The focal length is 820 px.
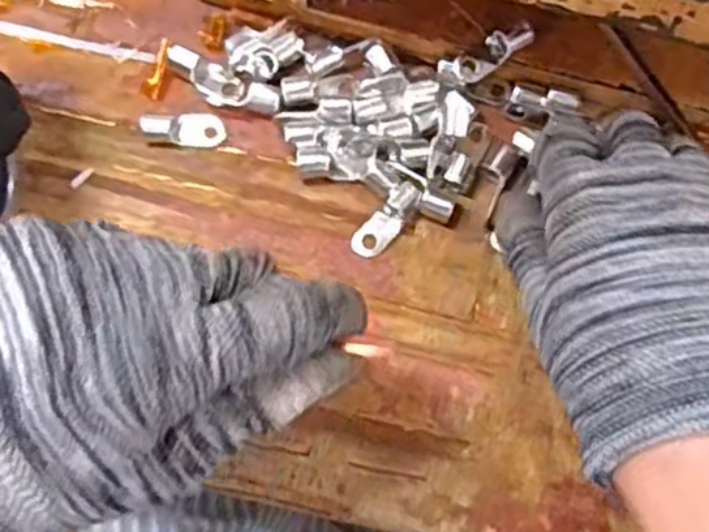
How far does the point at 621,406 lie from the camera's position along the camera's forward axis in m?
0.233

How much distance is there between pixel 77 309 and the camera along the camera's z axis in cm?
19.4

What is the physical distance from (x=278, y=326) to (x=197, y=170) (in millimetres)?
148

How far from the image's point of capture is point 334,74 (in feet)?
1.093

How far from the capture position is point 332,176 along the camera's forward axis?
0.324 meters

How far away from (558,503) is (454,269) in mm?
94

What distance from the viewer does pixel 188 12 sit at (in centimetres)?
34.0

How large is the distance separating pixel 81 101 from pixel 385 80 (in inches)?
4.84

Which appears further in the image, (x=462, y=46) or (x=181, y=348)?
(x=462, y=46)

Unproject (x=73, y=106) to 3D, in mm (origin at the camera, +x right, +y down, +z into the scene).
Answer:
(-113, -64, 335)

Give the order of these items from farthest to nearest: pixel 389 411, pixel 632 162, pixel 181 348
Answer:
pixel 389 411
pixel 632 162
pixel 181 348

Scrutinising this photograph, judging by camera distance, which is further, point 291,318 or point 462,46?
point 462,46

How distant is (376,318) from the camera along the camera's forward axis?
31.1cm

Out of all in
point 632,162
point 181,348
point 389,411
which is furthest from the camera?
point 389,411

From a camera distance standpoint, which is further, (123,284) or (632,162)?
(632,162)

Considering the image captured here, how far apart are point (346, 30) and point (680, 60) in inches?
5.20

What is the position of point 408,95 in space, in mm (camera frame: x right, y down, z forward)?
(22, -68, 326)

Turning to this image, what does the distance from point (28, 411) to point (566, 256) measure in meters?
0.153

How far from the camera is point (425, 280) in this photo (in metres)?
0.316

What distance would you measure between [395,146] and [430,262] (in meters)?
0.047

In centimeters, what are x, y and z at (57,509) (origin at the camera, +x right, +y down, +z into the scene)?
(-7.2, 5.9, 20.2)

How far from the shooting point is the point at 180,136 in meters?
0.327

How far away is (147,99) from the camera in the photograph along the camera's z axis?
332mm
